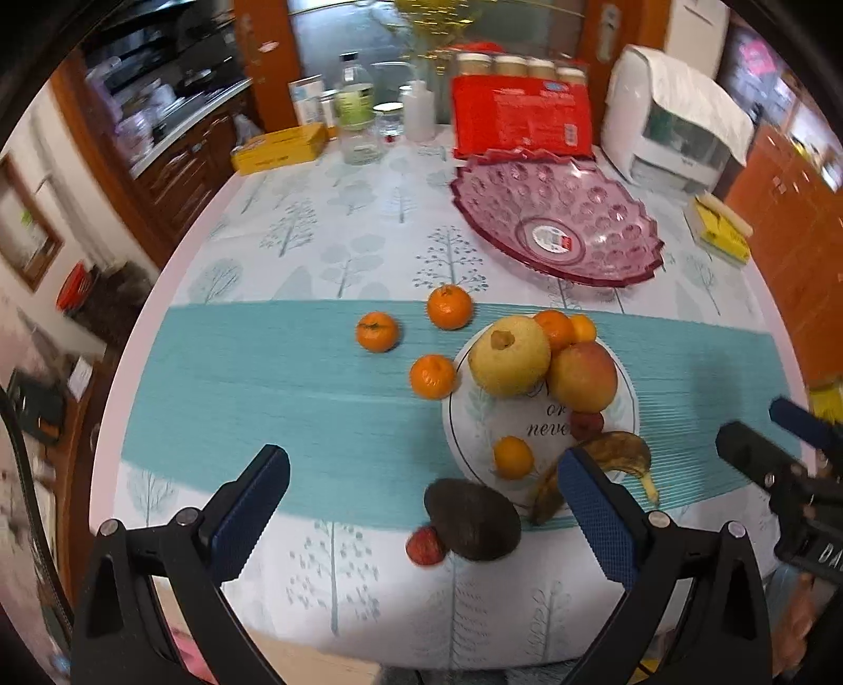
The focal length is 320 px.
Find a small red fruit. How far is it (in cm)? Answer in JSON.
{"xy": [425, 550], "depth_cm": 21.3}
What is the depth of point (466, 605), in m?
0.208
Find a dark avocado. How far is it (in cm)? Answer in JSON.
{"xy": [475, 521], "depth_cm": 20.1}
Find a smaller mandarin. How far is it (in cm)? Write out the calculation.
Pixel: (431, 372)
Endpoints: (409, 377), (456, 377)
Apparent size = 456 - 409 = 47 px
Real size ≈ 4.0 cm
Distance from the camera = focal length * real size / apparent size = 320 * 4.0 / 47 = 27.2 cm
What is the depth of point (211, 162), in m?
1.190
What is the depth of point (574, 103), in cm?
40.6
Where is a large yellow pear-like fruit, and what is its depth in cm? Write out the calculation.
Pixel: (510, 358)
Endpoints: (482, 388), (540, 325)
Apparent size = sqrt((540 - 482)^2 + (388 - 325)^2) = 86 px
Real size ≈ 7.1 cm
Distance from the camera = focal length * real size / apparent size = 320 * 7.1 / 86 = 26.4 cm
